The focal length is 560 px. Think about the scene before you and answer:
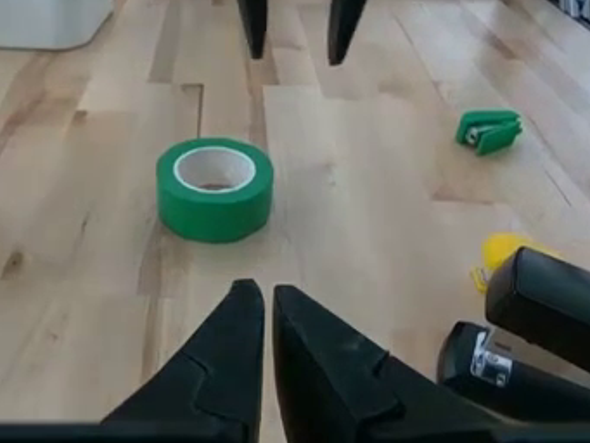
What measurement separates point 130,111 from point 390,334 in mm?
237

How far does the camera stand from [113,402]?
0.203 metres

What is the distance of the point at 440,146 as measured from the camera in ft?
1.236

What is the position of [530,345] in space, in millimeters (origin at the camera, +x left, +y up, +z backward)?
(-85, -45, -220)

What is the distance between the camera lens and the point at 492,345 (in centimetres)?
22.8

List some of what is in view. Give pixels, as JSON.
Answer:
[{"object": "green tape roll", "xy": [215, 189]}]

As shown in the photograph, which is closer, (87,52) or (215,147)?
(215,147)

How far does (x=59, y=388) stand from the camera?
8.03 inches

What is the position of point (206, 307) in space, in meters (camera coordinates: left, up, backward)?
(0.039, -0.038, -0.245)

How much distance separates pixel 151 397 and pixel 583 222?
0.314 m

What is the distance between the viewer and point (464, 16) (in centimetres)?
58.5

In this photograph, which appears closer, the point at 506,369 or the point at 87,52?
the point at 506,369

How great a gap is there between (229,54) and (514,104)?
8.86 inches

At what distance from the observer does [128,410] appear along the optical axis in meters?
0.059

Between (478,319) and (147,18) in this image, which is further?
(147,18)

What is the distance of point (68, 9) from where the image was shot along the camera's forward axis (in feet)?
1.402

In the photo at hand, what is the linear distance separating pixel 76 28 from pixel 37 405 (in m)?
0.347

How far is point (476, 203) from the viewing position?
0.330 m
